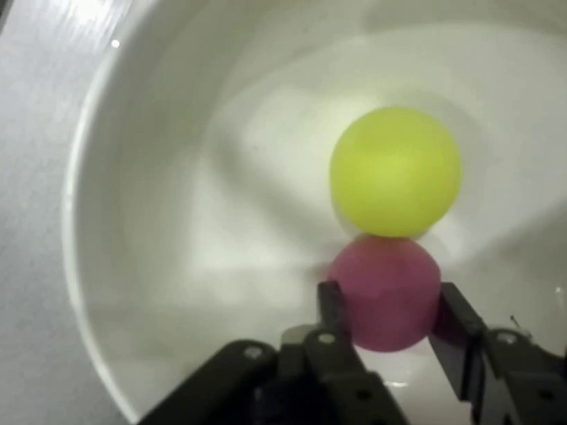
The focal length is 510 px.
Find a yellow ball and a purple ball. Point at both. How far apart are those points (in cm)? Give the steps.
Yellow ball: pixel (397, 156), depth ≈ 13.8 cm
Purple ball: pixel (385, 270), depth ≈ 15.8 cm
Gap across the image ≈ 3.2 cm
Depth gap = 15.8 - 13.8 = 2.0 cm
Total distance = √(gap across the image² + depth gap²) = √(3.2² + 2.0²) = 3.8 cm
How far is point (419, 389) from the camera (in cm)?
18.5
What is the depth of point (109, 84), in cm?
10.6
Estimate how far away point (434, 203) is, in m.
0.14
